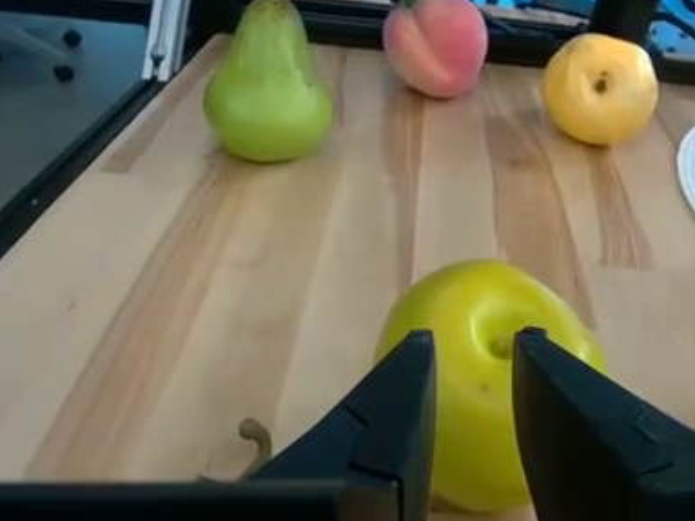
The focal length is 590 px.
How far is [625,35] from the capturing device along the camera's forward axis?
47.6 centimetres

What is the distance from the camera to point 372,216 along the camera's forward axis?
31.6 cm

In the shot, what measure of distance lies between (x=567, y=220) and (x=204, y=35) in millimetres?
338

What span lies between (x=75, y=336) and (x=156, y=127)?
0.584 ft

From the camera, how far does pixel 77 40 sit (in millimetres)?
2711

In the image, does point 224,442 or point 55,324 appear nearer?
point 224,442

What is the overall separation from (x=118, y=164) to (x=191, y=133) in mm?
52

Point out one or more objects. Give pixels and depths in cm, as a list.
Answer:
- green apple (478, 374): 15.3 cm

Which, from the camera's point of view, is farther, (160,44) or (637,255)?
(160,44)

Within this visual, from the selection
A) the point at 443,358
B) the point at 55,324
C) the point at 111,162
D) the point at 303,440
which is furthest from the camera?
the point at 111,162

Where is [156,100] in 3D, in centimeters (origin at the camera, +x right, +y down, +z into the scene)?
(-12.4, -10.6, 41.4)

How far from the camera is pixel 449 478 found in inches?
6.29

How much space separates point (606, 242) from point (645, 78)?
0.13 m

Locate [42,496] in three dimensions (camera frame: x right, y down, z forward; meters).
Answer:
(-0.018, 0.014, 0.038)

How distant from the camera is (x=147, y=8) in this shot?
1.594 feet

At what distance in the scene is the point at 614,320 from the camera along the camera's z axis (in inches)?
9.99

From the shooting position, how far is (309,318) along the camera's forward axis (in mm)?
255

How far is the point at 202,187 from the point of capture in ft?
1.09
